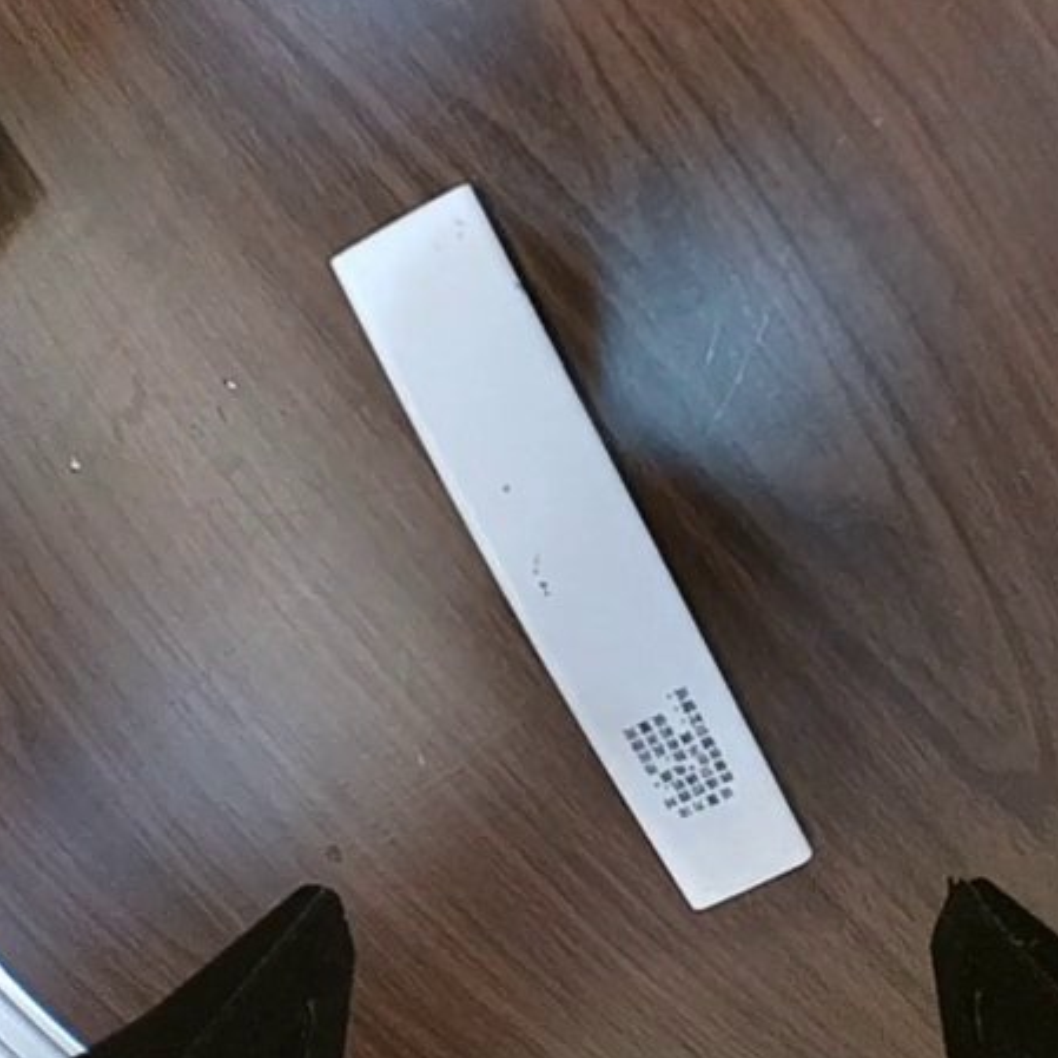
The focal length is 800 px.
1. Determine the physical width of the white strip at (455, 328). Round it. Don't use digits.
three centimetres
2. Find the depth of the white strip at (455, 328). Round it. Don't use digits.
fourteen centimetres
